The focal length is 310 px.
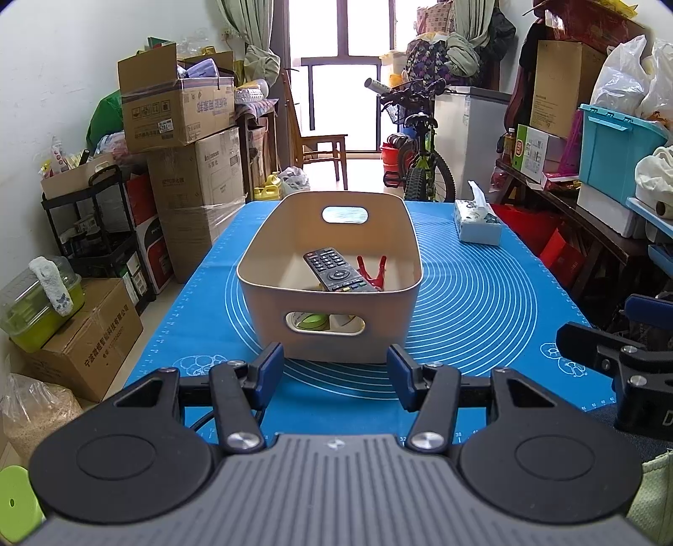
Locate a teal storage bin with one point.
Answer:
(618,147)

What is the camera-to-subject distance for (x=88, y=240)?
0.939m

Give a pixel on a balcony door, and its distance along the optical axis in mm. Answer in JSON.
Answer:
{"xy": [337, 114], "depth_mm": 3103}

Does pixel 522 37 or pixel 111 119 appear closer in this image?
pixel 111 119

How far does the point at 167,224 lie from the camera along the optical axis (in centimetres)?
116.1

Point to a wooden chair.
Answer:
(320, 143)

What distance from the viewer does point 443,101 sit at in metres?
1.789

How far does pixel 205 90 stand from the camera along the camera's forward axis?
93.5 cm

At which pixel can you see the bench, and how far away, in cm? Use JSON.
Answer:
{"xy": [484, 303], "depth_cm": 46.0}

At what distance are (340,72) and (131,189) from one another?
2719 millimetres

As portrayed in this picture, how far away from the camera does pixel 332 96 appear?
298.5cm

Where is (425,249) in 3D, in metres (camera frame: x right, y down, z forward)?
(0.174, -0.052, 0.607)

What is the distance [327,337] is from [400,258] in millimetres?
233

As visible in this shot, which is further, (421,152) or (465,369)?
(421,152)

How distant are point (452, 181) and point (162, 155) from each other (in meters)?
1.463

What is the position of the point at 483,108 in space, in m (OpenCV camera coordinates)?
(0.777, -0.895, 1.376)

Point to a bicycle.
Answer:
[417, 164]

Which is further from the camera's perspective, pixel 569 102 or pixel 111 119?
pixel 111 119

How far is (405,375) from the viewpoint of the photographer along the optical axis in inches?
4.06

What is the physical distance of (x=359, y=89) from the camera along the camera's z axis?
2.953m

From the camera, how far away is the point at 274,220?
46.5 centimetres

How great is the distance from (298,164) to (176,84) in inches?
57.17
